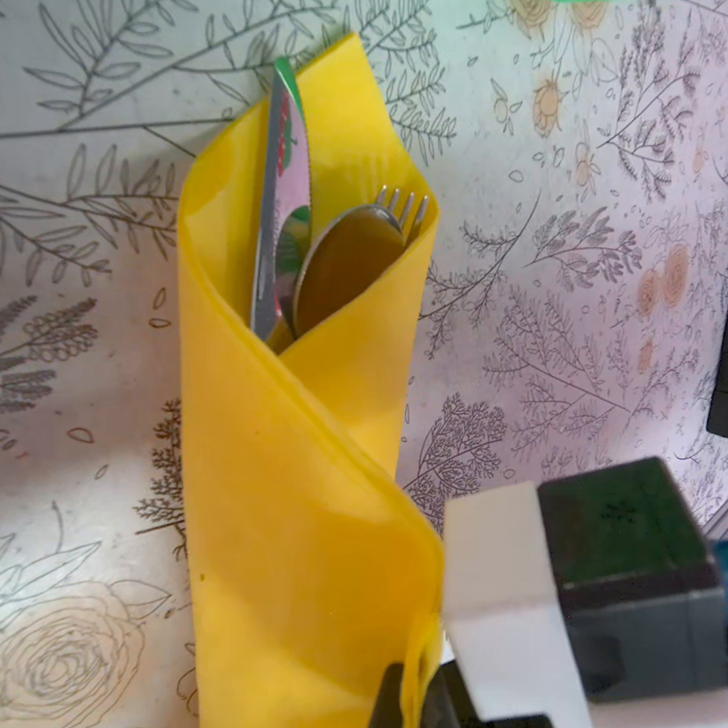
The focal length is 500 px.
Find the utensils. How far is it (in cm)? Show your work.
Pixel: (331, 259)
Opposite edges: (295, 308), (392, 215)
Size in the image = √((392 - 295)² + (308 - 215)²) = 134 px
Actual size ≈ 4.1 cm
Distance = focal length × actual size / size in the image = 500 × 4.1 / 134 = 15.3 cm
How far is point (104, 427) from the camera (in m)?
0.118
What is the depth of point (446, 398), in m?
0.199
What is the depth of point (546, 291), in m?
0.231
